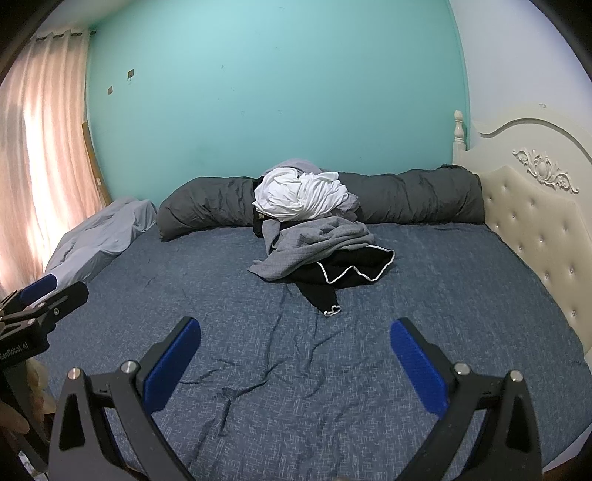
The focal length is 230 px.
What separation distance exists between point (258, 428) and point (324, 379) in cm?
18.4

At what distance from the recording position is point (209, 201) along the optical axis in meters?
1.07

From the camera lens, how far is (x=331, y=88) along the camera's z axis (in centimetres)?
101.1

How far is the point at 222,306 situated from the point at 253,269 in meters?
0.19

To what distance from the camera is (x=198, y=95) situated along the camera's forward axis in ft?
3.56

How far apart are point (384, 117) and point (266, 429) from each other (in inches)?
56.15

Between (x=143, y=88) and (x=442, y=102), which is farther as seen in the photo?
(x=143, y=88)

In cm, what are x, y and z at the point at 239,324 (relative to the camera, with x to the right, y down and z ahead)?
(-16.3, 20.5, 60.5)

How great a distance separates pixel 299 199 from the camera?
892 mm

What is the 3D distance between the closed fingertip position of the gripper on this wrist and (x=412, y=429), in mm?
414

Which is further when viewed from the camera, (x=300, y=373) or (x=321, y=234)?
(x=321, y=234)

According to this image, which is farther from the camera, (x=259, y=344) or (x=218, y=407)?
(x=259, y=344)

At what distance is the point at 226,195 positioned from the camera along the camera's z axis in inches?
43.59

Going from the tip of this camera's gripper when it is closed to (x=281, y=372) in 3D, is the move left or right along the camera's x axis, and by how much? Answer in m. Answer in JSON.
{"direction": "left", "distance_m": 0.037}

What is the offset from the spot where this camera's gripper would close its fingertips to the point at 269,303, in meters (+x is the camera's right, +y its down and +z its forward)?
(-0.083, 0.118, 0.540)

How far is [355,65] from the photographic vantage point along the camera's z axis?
2.966 feet

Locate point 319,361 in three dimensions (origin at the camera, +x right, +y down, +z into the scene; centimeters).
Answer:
(5.2, 25.6, 48.7)

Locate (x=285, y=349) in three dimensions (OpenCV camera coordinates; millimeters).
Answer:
(-29, 241, 524)

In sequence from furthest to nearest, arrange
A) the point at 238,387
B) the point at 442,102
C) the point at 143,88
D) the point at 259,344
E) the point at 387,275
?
1. the point at 143,88
2. the point at 442,102
3. the point at 387,275
4. the point at 259,344
5. the point at 238,387

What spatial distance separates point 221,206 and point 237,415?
3.088ft

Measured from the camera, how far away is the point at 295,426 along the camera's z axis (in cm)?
35.4

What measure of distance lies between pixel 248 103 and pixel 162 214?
80.3 cm

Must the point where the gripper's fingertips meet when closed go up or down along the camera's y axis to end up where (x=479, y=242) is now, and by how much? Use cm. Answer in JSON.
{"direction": "up", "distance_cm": 7.8}

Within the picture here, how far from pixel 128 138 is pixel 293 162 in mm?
1396

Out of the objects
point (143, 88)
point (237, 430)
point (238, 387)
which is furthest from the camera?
point (143, 88)

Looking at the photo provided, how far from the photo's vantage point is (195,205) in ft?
3.47

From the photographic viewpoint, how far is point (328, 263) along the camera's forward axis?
73.0cm
